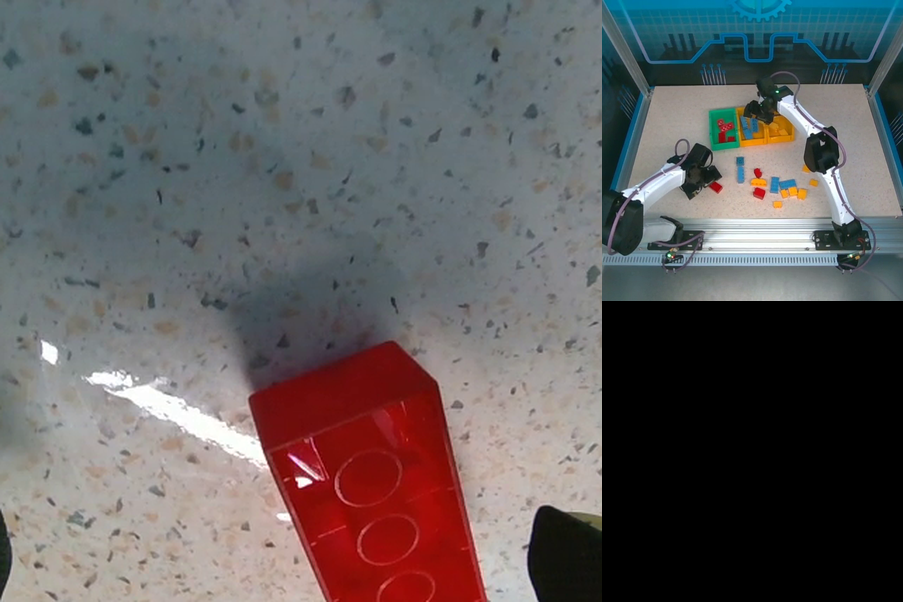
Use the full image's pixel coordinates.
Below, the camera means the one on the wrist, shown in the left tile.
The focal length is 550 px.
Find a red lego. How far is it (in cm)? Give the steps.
Position in the image: (375, 506)
Opposite edges: (298, 536), (457, 476)
Size in the image = sqrt((457 - 298)^2 + (536 - 476)^2) = 170 px
Actual size ≈ 3.2 cm
Distance = focal length * actual size / size in the image = 550 * 3.2 / 170 = 10.4 cm
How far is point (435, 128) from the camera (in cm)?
10.0
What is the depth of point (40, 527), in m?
0.12
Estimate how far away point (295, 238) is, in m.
0.10
